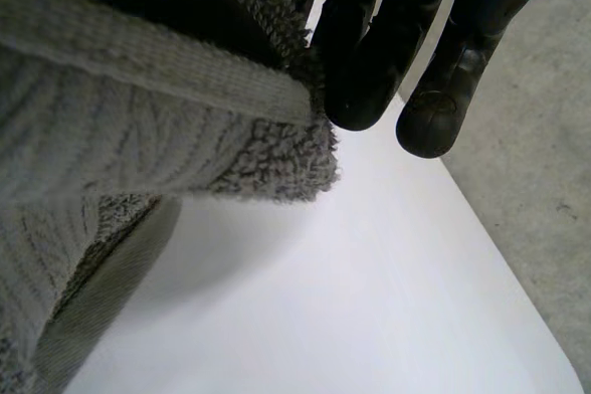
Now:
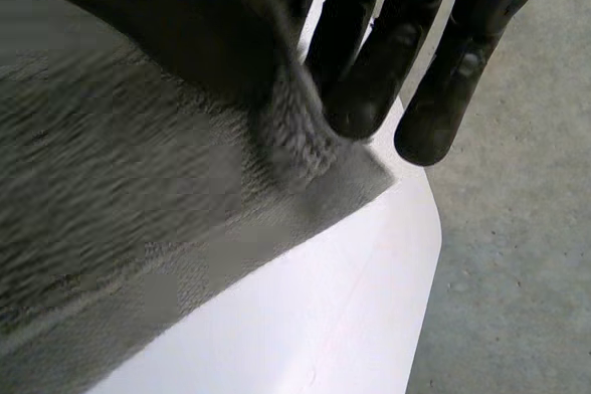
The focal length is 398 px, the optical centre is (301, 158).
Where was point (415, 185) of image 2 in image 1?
[542, 343]
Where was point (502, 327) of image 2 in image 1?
out of view
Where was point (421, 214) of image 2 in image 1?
[557, 375]
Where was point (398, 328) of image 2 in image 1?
out of view
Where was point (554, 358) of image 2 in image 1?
out of view
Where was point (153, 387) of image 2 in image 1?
out of view
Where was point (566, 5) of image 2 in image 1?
out of view
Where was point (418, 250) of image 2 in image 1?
out of view
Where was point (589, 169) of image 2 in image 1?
out of view
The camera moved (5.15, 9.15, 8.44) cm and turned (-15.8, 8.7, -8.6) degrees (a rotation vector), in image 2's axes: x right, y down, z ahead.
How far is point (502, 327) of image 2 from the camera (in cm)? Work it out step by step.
Match in image 1: out of view, so can't triangulate
Depth ≈ 62.3 cm
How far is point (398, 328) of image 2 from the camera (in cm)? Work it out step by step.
Match in image 1: out of view, so can't triangulate
Depth ≈ 37.3 cm
